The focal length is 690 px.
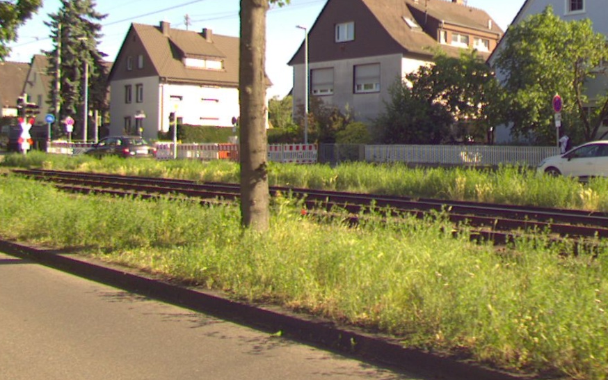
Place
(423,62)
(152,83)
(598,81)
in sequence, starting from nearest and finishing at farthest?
(598,81), (423,62), (152,83)

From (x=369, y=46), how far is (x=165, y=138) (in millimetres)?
24353

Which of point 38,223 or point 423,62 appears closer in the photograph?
point 38,223

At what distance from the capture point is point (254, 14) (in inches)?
316

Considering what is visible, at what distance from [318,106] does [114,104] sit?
3144 cm

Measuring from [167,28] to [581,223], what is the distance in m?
57.8

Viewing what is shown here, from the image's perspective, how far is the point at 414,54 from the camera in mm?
39535

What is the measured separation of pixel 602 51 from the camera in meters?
27.6

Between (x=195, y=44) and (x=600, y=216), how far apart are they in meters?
58.4

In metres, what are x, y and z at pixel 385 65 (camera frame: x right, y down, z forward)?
(4.84, -7.14, 40.48)

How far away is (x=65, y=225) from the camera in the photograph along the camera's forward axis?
9812 millimetres

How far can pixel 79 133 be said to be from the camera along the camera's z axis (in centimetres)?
6329

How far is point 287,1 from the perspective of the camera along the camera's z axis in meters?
8.17

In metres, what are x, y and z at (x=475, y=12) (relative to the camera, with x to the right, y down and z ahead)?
(13.34, -13.47, 52.08)

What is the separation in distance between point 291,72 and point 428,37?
969 centimetres

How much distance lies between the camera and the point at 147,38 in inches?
2519

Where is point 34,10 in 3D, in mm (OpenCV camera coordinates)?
(-5843, -3870, 16147)

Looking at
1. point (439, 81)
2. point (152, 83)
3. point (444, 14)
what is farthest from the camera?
point (152, 83)

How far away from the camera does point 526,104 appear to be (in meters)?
25.6

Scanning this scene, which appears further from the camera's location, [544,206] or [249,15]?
[544,206]

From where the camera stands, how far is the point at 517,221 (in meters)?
11.4

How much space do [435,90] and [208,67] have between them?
34.7 meters

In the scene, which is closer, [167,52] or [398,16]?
[398,16]
